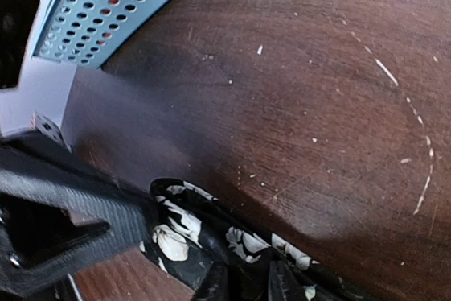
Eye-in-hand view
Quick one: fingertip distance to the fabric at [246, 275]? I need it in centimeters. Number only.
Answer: 0.3
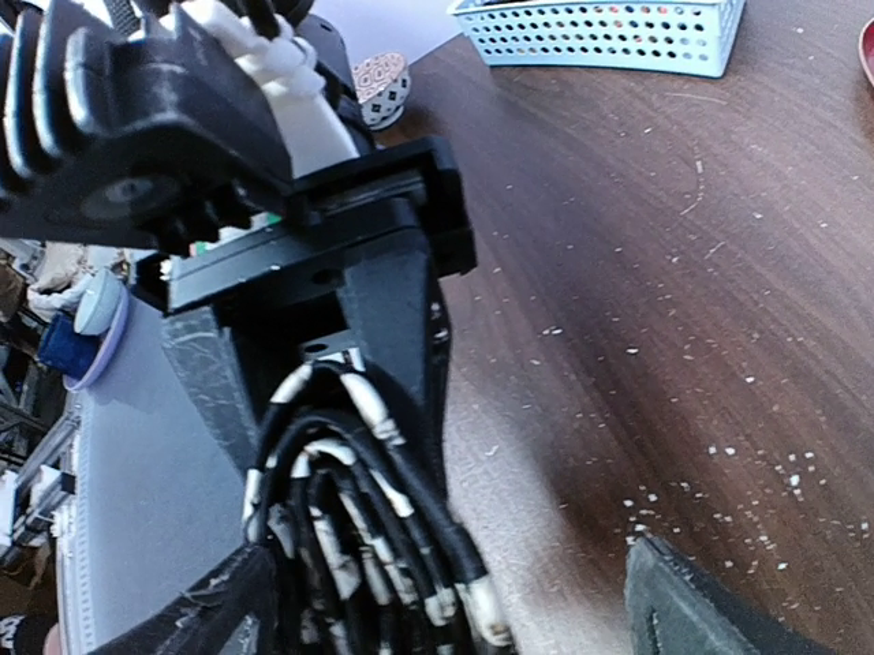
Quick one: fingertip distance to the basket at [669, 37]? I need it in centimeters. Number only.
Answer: 42.4
